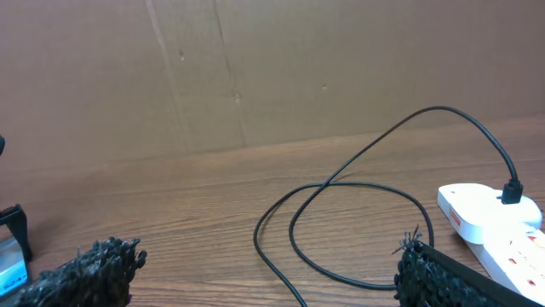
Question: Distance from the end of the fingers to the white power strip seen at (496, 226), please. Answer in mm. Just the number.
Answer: 272

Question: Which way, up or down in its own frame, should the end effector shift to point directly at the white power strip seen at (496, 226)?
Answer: down

